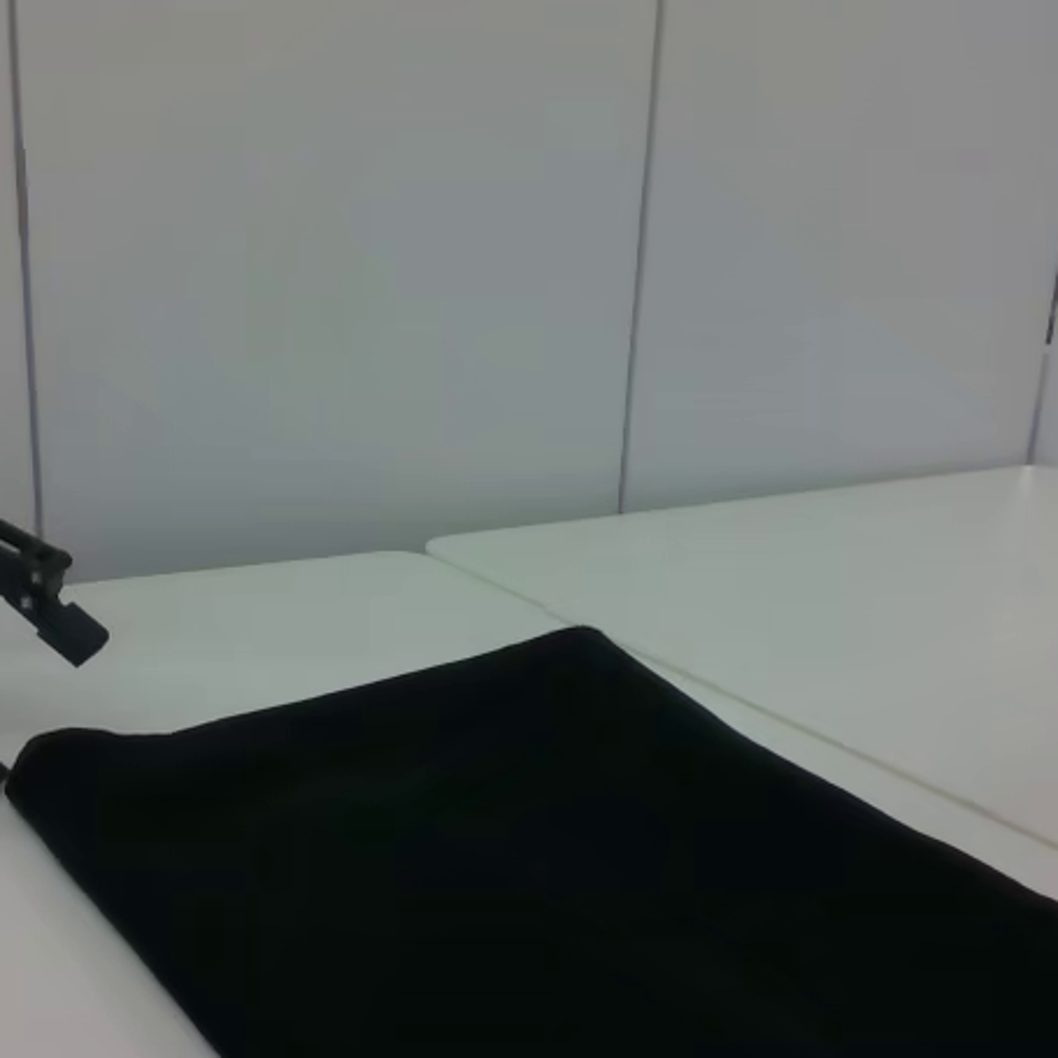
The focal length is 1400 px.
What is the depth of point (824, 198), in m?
1.008
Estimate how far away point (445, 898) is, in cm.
43.0
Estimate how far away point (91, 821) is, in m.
0.470
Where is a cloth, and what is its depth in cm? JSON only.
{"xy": [505, 882], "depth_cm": 44.3}
